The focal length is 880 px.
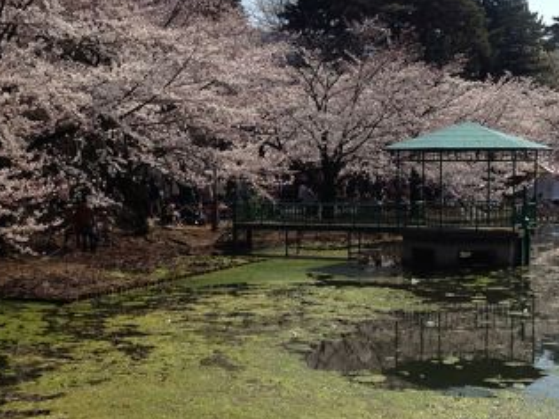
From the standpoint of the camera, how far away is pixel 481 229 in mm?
21377

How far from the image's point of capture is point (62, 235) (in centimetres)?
2208

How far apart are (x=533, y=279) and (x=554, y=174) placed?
2536 centimetres

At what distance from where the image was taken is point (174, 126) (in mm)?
21695

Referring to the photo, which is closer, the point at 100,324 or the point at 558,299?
the point at 100,324

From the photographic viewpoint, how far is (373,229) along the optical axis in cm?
2371

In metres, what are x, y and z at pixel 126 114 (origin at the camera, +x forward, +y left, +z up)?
(20.35, 3.52, 2.18)

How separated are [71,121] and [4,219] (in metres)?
2.68

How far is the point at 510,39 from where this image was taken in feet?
173

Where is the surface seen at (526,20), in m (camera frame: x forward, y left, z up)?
(54.46, -15.03, 11.48)

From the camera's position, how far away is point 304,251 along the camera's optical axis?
25.8m

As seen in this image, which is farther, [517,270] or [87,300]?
[517,270]

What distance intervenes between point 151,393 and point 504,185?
2824cm

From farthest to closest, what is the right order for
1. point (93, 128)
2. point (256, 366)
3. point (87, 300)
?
point (93, 128)
point (87, 300)
point (256, 366)

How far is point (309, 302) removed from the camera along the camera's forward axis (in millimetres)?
15949

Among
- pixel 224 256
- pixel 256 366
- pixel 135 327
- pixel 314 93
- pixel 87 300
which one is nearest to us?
pixel 256 366

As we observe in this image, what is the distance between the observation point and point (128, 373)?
10.4 meters

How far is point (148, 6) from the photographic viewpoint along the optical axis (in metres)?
28.1

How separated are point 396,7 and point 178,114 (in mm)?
21420

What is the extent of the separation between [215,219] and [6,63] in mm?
12888

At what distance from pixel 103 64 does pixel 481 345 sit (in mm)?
12984

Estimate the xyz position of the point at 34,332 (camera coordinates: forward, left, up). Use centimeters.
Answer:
(1288, 363, -183)

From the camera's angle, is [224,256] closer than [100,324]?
No
